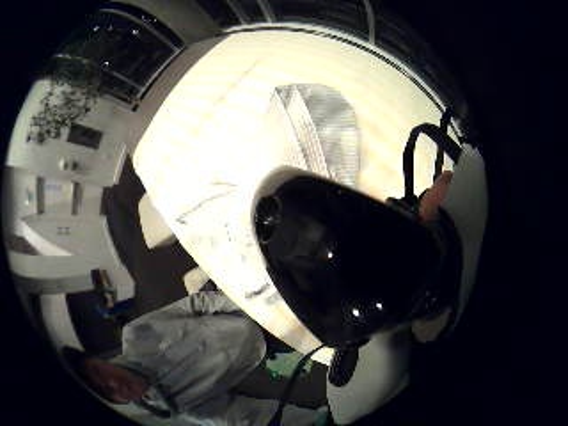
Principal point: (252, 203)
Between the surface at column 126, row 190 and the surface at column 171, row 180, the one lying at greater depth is the surface at column 126, row 190.
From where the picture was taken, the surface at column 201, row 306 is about 45 cm away.
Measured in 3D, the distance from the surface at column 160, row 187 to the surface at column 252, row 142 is 36 cm.
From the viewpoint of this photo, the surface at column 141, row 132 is 55 cm away.
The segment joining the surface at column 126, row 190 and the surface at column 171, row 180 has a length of 232 cm.
